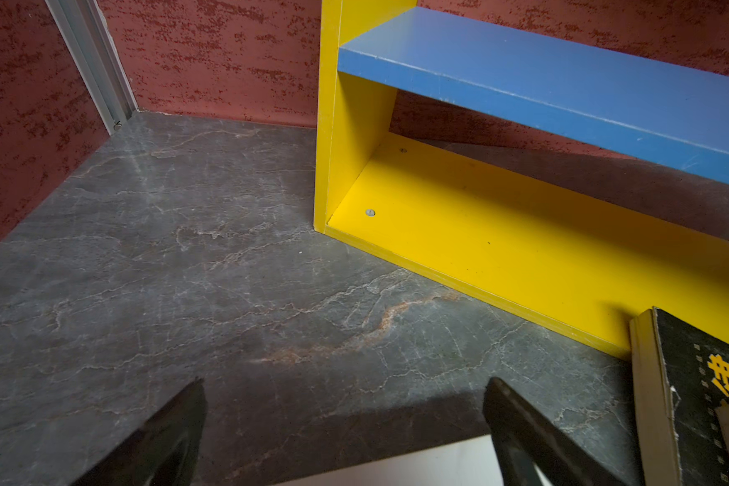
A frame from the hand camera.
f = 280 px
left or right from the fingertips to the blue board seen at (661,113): right
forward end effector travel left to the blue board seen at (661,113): 10 cm
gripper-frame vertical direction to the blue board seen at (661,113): up
